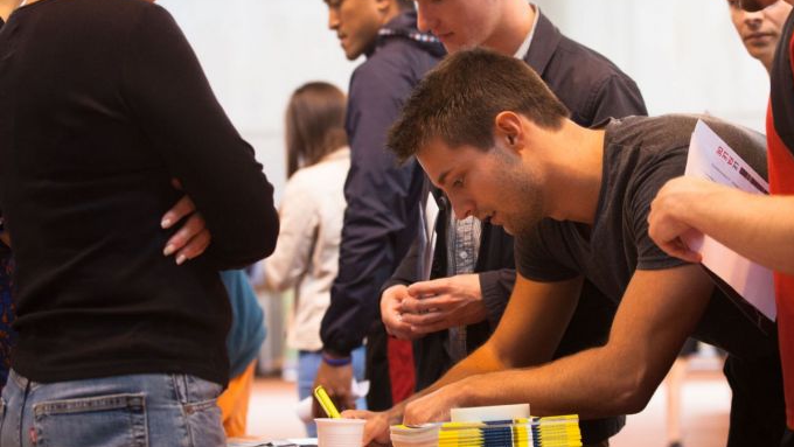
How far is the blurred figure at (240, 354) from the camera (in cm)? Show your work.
Opposite edges: (244, 269), (240, 437)
Real size ≈ 30.9 cm
Size in the image = √((244 - 240)² + (437 - 269)²) = 168 px
Focal length ≈ 2410 px
Depth = focal length · real size / size in the image = 2410 · 30.9 / 168 = 443.3 cm
